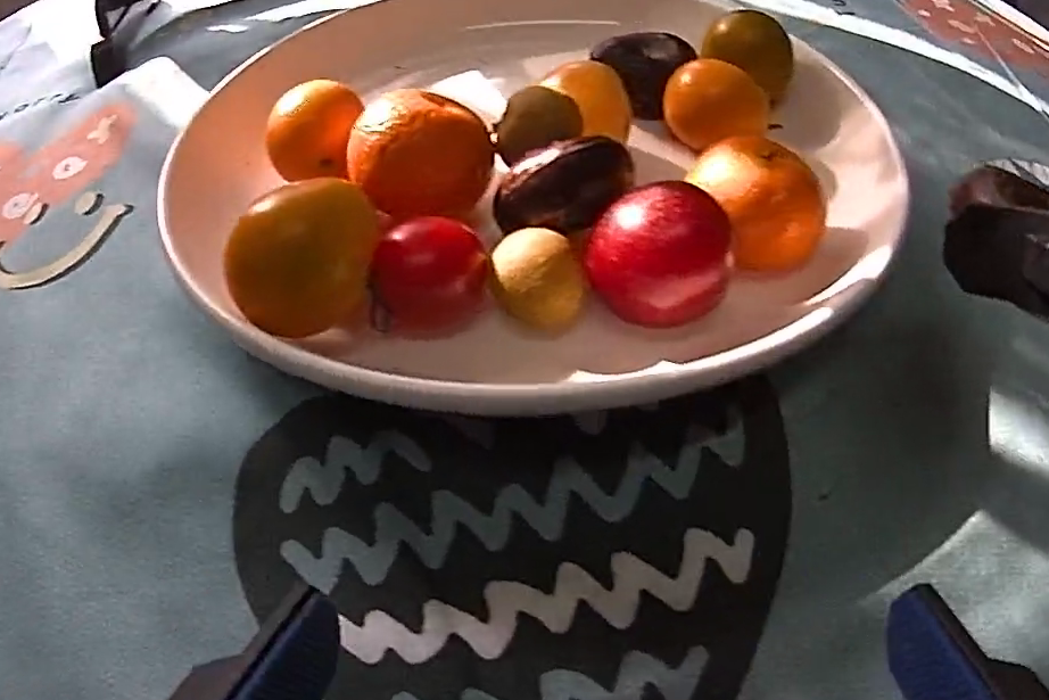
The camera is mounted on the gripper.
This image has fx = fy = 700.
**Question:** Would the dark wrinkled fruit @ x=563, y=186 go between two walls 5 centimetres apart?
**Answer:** yes

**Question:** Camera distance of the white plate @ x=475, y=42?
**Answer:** 29.4 centimetres

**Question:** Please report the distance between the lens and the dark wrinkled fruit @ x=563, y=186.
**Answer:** 18.3 centimetres

